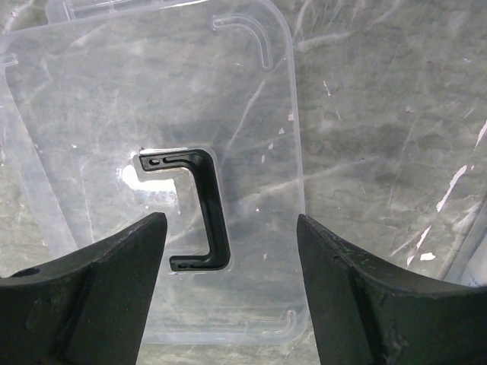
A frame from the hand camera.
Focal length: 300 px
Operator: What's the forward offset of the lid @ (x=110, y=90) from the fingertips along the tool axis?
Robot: ~6.9 cm
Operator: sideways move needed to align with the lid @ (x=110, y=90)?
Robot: left: 7.8 cm
